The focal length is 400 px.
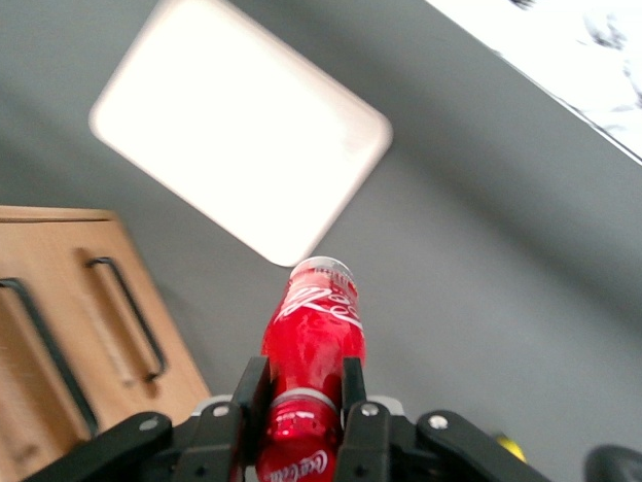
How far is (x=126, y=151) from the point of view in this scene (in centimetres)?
59.8

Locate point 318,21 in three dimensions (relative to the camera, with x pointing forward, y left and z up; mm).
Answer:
(573, 4, 318)

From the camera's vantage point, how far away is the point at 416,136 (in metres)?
0.579

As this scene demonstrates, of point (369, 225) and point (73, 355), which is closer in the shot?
point (73, 355)

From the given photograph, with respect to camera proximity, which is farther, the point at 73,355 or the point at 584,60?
the point at 584,60

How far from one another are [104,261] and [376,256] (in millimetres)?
365

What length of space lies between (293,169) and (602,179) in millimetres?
454

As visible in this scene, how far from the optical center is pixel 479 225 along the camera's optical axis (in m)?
0.585

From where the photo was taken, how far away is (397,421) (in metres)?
0.107

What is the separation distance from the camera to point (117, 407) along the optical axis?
42.8 centimetres

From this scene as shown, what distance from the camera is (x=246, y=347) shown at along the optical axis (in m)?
0.614

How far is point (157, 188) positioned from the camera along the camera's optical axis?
601 millimetres

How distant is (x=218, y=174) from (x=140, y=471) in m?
0.533

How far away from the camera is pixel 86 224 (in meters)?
0.520

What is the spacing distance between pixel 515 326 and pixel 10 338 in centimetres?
62.0

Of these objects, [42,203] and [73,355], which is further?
[42,203]

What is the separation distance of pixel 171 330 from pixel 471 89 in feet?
1.867

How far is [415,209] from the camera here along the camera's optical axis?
1.927ft

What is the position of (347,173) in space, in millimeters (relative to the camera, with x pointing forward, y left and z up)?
(587, -39, 99)

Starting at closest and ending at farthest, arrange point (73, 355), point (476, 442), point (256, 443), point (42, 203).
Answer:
point (476, 442), point (256, 443), point (73, 355), point (42, 203)

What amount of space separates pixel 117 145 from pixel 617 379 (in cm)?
83.8

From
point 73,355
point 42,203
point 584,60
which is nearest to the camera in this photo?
point 73,355

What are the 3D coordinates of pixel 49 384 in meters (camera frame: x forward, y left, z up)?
(0.357, 0.245, -0.130)
